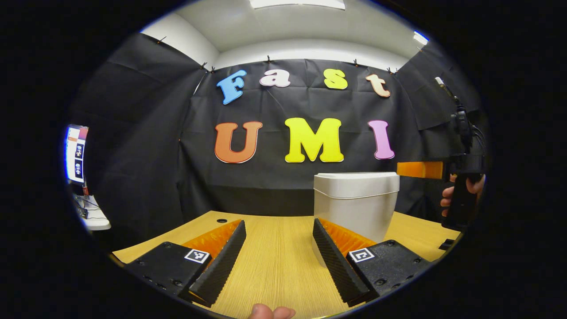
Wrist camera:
estimated depth of pixel (330,168) = 742 millimetres
white plastic desktop garbage bin visible = Yes
light wood-grain desktop pixel = (275,261)
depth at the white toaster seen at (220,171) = Can't see any white toaster
